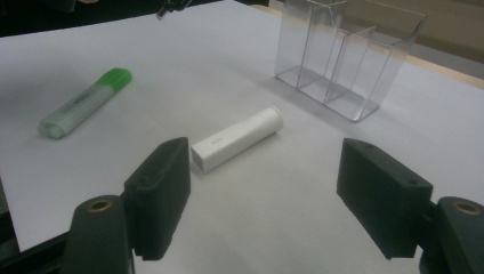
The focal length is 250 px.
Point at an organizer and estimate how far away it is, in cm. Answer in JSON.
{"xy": [347, 39], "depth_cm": 23.2}
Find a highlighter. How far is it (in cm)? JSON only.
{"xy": [66, 118], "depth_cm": 23.0}
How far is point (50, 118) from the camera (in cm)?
22.6
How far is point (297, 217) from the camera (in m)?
0.18
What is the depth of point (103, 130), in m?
0.24
